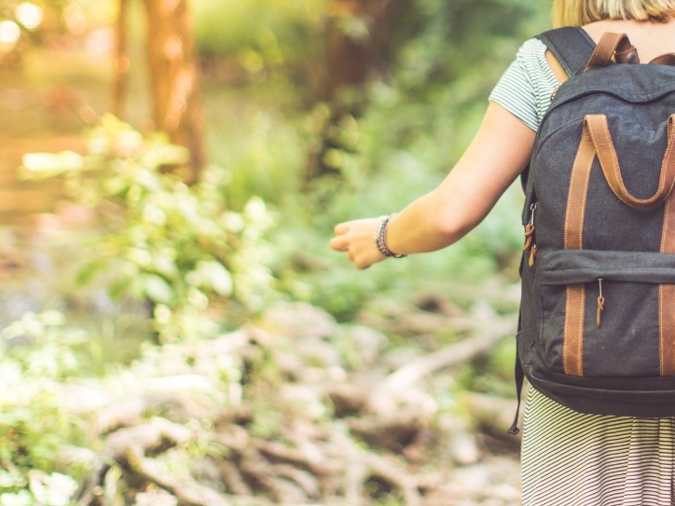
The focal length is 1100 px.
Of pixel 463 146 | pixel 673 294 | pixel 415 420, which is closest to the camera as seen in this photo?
pixel 673 294

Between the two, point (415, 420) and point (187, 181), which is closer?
point (415, 420)

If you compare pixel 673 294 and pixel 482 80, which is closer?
pixel 673 294

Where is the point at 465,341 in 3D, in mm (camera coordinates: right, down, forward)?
(680, 466, 5839)

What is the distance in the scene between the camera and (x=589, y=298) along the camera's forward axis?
1988 millimetres

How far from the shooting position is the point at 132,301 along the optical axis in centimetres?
699

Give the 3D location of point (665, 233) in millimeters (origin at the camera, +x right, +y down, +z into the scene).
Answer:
(591, -33, 1939)

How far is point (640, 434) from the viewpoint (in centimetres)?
223

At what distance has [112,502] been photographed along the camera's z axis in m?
3.71

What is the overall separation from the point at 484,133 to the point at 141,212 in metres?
3.36

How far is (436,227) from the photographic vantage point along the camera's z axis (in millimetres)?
2203

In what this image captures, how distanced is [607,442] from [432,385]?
3.21 meters

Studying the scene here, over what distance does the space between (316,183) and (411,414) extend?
406 centimetres

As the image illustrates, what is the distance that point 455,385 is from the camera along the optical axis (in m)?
5.50

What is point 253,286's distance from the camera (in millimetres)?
5482

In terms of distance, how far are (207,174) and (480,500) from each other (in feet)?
7.10

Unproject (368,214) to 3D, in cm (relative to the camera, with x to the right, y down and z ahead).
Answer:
(22, -26, 763)

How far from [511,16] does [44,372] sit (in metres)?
7.03

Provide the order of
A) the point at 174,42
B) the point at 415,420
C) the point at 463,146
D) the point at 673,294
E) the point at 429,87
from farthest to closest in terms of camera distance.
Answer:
the point at 429,87, the point at 463,146, the point at 174,42, the point at 415,420, the point at 673,294

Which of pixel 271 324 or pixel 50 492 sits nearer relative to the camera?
pixel 50 492

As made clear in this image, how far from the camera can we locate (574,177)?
1990 mm

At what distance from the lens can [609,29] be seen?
2.18 meters

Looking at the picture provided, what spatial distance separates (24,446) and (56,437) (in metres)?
0.10
